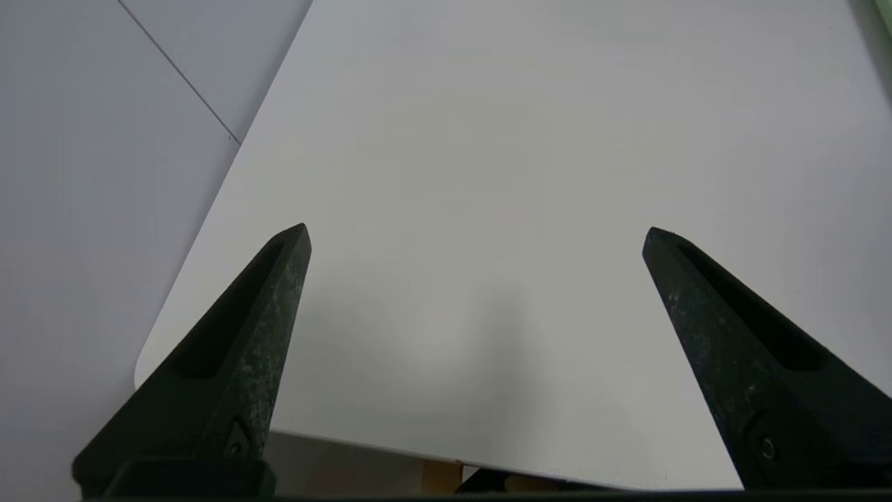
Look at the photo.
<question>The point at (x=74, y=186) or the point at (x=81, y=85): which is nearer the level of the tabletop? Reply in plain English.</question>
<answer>The point at (x=74, y=186) is lower.</answer>
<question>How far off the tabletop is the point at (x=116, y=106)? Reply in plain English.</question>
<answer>It's 85 mm up.</answer>
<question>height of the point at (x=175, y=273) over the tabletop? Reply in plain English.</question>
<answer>It's 0 mm up.</answer>
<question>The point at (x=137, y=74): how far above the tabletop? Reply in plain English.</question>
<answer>It's 86 mm up.</answer>
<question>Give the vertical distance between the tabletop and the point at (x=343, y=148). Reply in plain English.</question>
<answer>It's 0 mm up.</answer>
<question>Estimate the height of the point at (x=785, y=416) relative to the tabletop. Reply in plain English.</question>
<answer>It's 126 mm up.</answer>
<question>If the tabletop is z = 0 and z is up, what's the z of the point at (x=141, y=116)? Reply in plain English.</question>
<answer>It's 71 mm up.</answer>
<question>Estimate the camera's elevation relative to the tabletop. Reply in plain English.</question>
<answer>The camera is at 211 mm.</answer>
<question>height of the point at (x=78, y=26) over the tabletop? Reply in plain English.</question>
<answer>It's 119 mm up.</answer>
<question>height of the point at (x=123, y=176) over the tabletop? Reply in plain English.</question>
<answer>It's 60 mm up.</answer>
